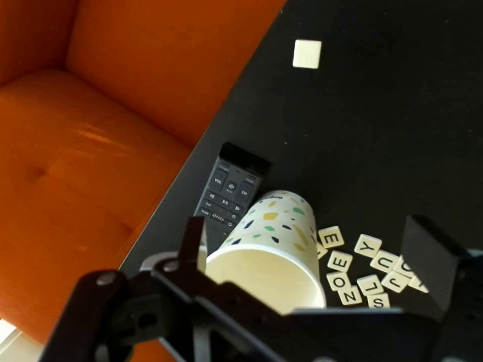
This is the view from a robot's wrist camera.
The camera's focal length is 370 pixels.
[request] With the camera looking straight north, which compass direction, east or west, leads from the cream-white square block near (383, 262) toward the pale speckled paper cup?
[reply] west
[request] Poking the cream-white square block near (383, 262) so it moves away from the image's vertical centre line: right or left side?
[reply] left
